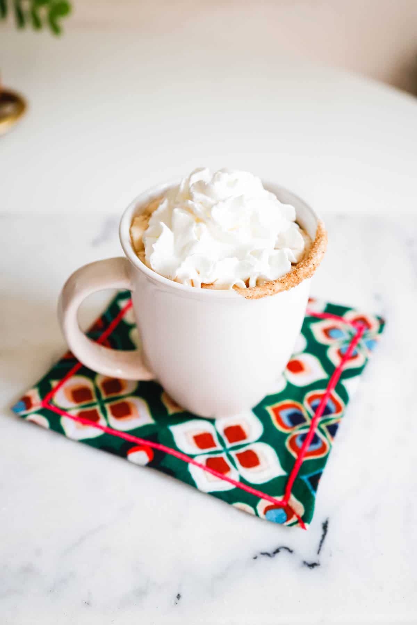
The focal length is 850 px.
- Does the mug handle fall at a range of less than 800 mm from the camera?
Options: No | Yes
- Yes
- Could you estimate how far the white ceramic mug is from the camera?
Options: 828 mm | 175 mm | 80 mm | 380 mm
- 380 mm
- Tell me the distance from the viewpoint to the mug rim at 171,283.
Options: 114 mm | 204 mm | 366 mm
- 366 mm
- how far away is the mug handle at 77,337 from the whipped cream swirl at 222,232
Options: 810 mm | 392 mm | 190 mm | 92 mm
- 92 mm
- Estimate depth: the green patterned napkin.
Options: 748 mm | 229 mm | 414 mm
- 414 mm
